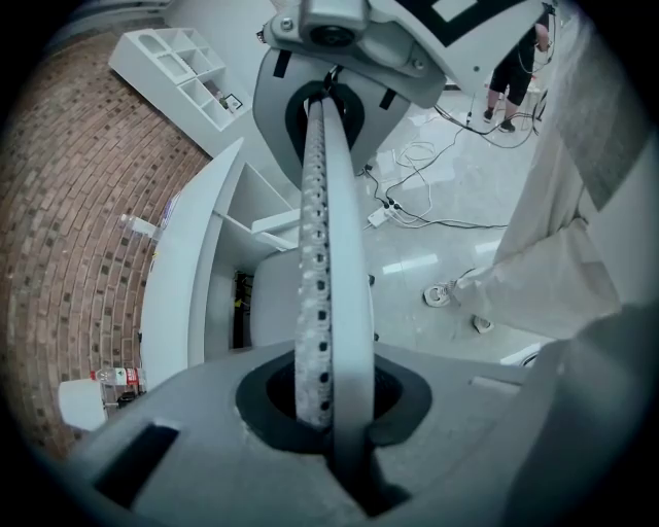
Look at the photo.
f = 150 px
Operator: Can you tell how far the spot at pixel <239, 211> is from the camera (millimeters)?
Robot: About 840 millimeters from the camera.
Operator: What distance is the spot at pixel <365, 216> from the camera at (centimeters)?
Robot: Approximately 100.1 centimeters.
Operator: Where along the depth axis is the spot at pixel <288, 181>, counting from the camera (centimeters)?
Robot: 140.5 centimeters.
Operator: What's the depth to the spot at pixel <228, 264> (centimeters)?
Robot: It's 84.4 centimeters away.
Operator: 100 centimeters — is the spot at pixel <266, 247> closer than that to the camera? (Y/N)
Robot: Y
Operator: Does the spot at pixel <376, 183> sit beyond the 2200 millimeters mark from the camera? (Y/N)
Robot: N
